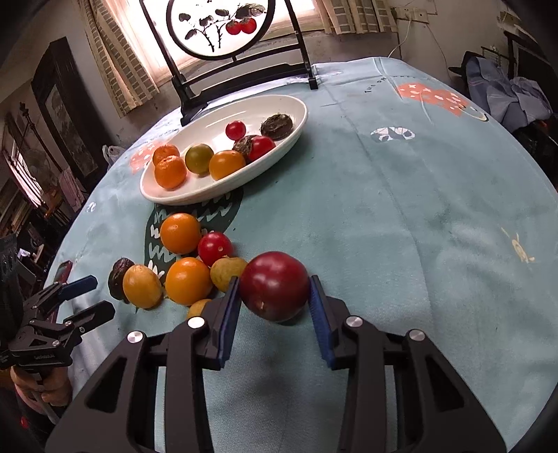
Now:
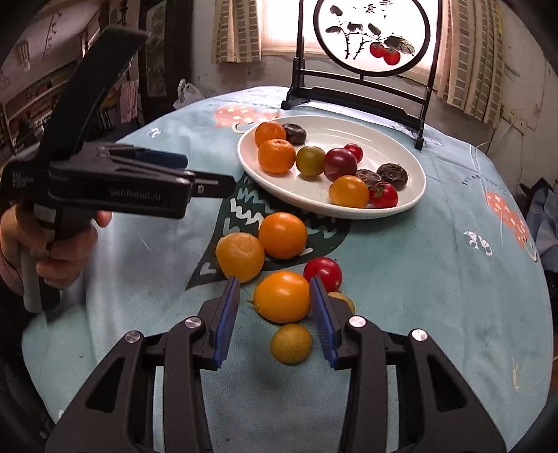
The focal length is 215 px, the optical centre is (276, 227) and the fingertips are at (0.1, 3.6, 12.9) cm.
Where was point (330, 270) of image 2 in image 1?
[214, 242]
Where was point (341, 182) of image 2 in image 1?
[213, 161]
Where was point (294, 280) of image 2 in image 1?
[188, 263]
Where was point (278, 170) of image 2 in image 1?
[176, 182]
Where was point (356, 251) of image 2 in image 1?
[251, 211]
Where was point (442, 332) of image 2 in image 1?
[376, 245]
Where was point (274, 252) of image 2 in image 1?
[178, 250]
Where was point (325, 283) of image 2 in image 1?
[211, 255]
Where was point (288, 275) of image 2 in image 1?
[184, 262]
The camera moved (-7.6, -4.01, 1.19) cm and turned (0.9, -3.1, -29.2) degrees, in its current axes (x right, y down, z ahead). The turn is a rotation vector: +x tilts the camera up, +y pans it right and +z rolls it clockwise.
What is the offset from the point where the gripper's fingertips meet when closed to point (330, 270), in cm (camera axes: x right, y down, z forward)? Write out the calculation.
Match in image 1: (214, 242)
Lens distortion: small
Corrected for the turn = (214, 242) rotated by (-0.9, 3.1, 29.2) degrees = (226, 216)
Disparity in x = 226 − 330 = -104 px
Pixels from centre = 226 − 276 = -50 px
Depth = (focal length × move right − pixels from centre × move ahead) ÷ disparity = (215 × (-7.6) − (-50) × 1.19) ÷ (-104) = (-1634 − (-59.5)) ÷ (-104) = -1574.5 ÷ (-104) = 15.1 cm
Right of the camera = (x − centre x) × depth ÷ focal length = (330 − 276) × 15.1 ÷ 215 = 3.8 cm
Down from the camera = (y − centre y) × depth ÷ focal length = (270 − 227) × 15.1 ÷ 215 = 3.0 cm
Offset = (right, down, depth) − fingertips = (3.8, 3.0, 15.1) − (0.1, 3.6, 12.9) = (3.7, -0.6, 2.2) cm
Is that point where the fingertips would close? no
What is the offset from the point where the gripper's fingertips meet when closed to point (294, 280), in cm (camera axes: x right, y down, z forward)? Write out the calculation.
Match in image 1: (188, 263)
Lens distortion: too large to triangulate
Depth ≈ 13.5 cm
Right of the camera = (x − centre x) × depth ÷ focal length = (294 − 276) × 13.5 ÷ 215 = 1.1 cm
Down from the camera = (y − centre y) × depth ÷ focal length = (280 − 227) × 13.5 ÷ 215 = 3.3 cm
Offset = (right, down, depth) − fingertips = (1.1, 3.3, 13.5) − (0.1, 3.6, 12.9) = (1.0, -0.3, 0.6) cm
Is that point where the fingertips would close? maybe
